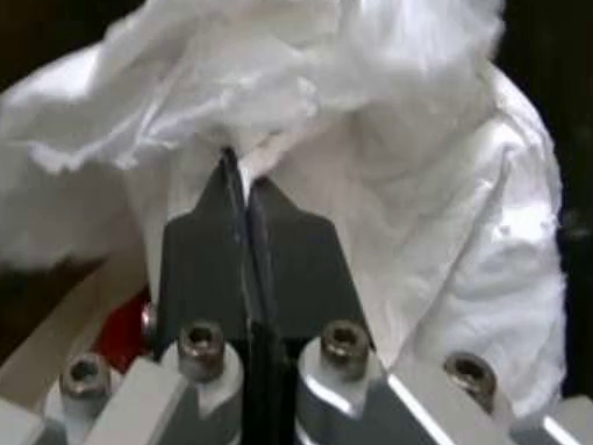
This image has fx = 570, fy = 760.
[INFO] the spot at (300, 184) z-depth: 139 millimeters.
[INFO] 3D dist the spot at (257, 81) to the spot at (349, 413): 65 millimeters.
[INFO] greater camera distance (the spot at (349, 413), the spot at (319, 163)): The spot at (319, 163).
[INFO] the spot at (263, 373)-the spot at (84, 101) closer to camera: The spot at (263, 373).
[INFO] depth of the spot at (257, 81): 131 millimeters.
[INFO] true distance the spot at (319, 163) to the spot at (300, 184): 6 millimeters.
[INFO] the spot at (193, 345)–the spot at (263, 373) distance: 16 millimeters.
